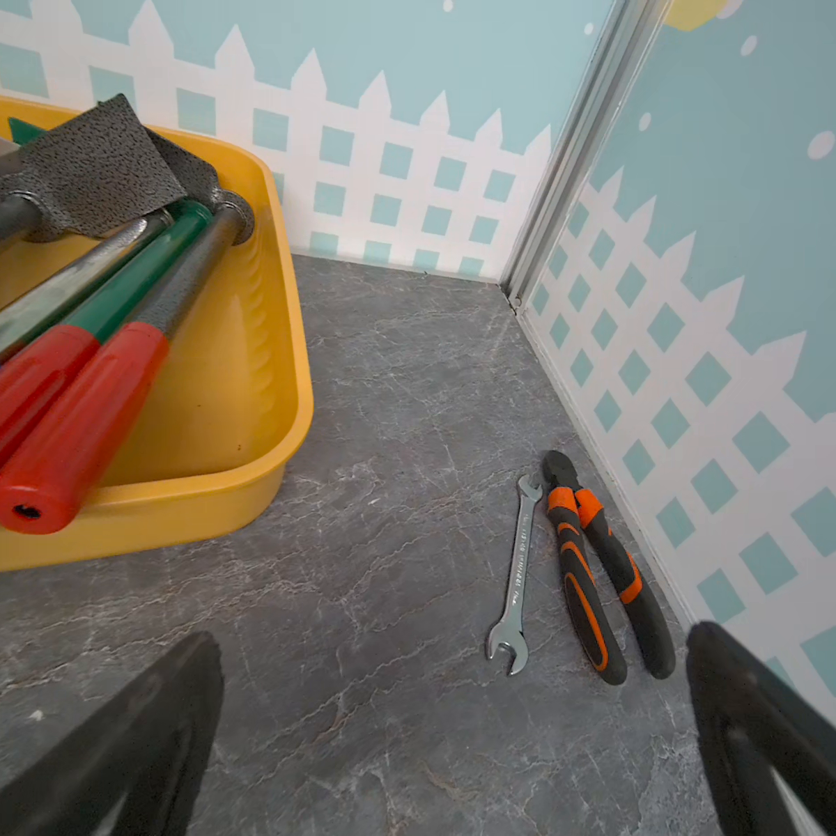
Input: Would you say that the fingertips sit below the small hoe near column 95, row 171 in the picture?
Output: Yep.
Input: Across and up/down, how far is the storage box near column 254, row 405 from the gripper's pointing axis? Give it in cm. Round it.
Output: Left: 13cm, down: 6cm.
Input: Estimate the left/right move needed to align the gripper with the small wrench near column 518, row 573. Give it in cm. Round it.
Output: Right: 4cm.
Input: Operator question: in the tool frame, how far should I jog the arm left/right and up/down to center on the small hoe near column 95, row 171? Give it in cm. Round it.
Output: Left: 27cm, up: 8cm.
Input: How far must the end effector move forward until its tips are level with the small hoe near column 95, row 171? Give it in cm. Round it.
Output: About 32cm.
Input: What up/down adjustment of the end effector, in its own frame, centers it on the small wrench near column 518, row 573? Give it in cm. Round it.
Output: Down: 14cm.
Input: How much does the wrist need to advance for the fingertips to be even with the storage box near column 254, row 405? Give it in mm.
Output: About 223mm.
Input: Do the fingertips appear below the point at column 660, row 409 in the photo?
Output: Yep.
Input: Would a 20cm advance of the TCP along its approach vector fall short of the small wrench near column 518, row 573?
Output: Nope.
